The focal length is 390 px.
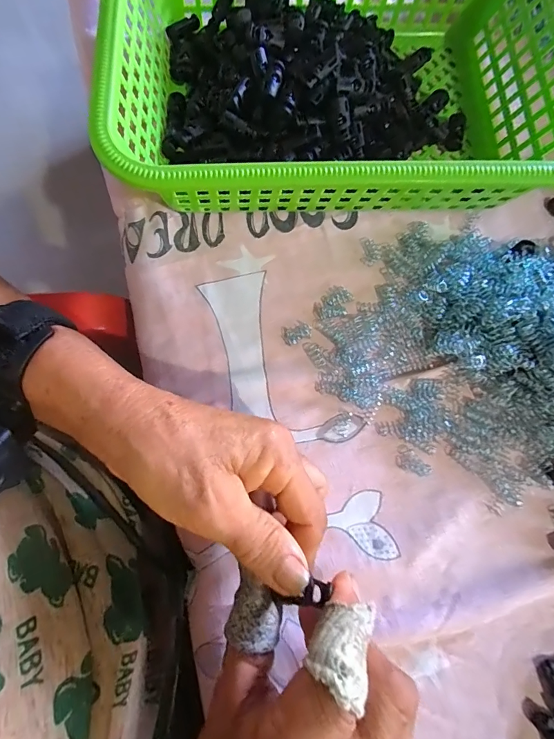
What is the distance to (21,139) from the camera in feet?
3.582

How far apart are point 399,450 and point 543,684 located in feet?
0.448

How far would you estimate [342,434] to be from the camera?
10.16 inches

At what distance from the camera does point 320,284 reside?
0.891 feet

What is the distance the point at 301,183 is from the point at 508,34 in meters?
0.230

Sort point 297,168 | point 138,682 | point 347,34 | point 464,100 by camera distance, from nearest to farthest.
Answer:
point 297,168, point 138,682, point 347,34, point 464,100

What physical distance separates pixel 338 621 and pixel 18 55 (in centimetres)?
136.6

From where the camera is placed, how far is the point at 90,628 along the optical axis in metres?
0.205

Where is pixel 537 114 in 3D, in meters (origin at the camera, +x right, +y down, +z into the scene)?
(0.172, -0.174, 0.264)

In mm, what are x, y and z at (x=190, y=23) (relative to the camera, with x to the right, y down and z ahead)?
(-67, -266, 263)

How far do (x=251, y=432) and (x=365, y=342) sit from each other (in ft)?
0.374

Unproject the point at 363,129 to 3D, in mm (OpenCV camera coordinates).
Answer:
(59, -173, 267)

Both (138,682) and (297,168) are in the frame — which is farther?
(138,682)

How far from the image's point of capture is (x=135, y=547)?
256 mm

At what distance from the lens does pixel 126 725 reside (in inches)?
9.10

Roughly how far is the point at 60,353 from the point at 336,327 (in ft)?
0.550

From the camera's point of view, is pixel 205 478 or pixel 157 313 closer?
pixel 205 478

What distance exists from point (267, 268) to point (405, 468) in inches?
6.13

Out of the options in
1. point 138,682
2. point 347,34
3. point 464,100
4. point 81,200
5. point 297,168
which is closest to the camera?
point 297,168

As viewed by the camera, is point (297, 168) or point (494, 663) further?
point (494, 663)

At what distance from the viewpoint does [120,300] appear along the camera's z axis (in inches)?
10.70

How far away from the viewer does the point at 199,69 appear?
25.6 centimetres

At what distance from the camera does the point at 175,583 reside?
0.983 feet
